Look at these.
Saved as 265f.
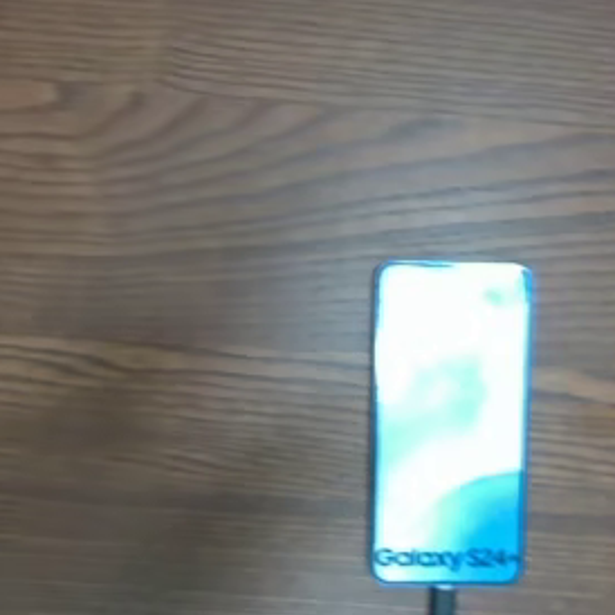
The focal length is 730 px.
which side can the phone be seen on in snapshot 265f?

right

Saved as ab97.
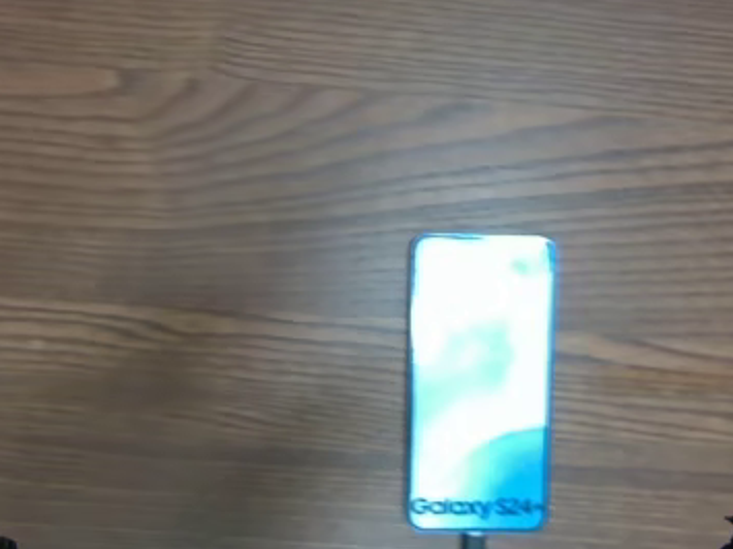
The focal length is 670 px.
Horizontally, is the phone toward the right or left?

right

